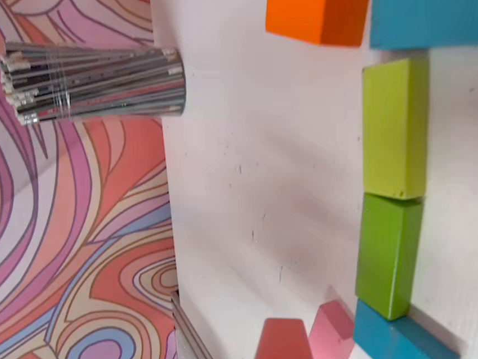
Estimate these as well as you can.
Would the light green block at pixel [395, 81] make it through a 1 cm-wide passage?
No
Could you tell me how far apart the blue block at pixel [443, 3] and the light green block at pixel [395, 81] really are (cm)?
3.6 cm
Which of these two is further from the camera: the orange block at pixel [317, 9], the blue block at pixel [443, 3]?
The orange block
